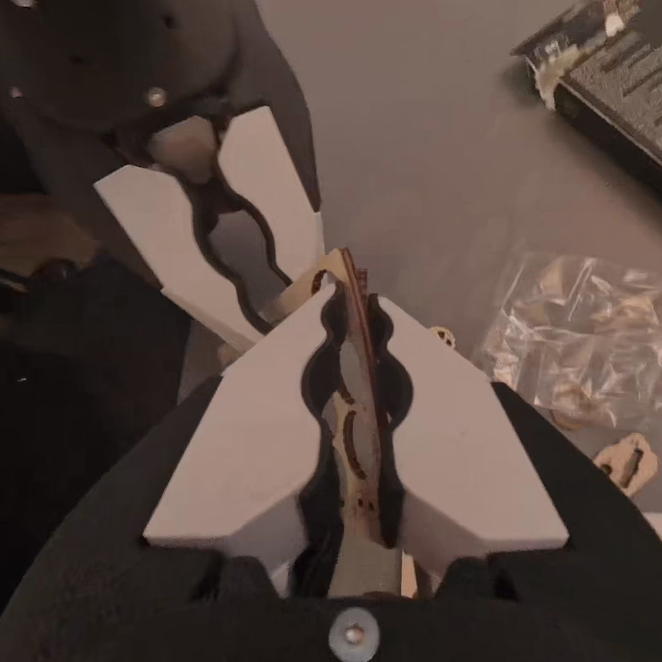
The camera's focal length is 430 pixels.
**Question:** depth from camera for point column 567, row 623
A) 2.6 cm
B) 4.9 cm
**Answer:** B)

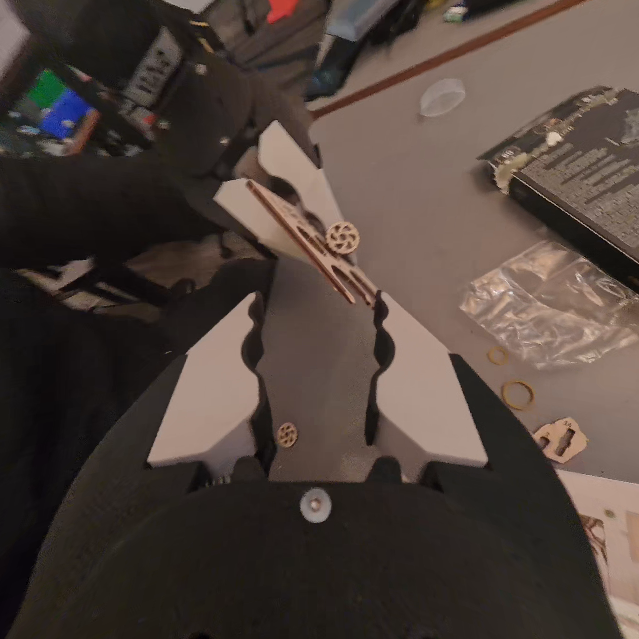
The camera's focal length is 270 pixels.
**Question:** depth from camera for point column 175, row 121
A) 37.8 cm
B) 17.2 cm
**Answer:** B)

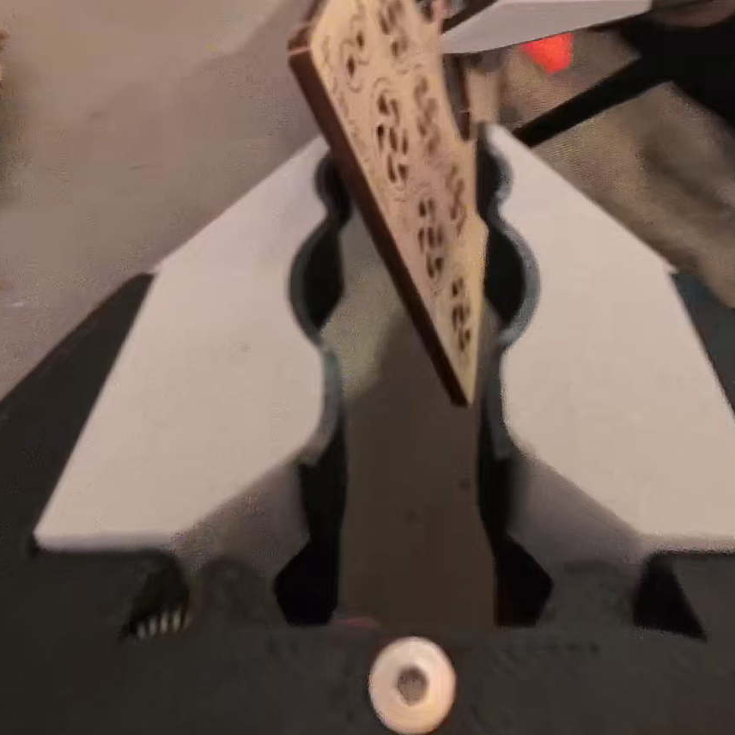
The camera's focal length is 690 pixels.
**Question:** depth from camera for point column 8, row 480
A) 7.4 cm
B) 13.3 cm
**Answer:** A)

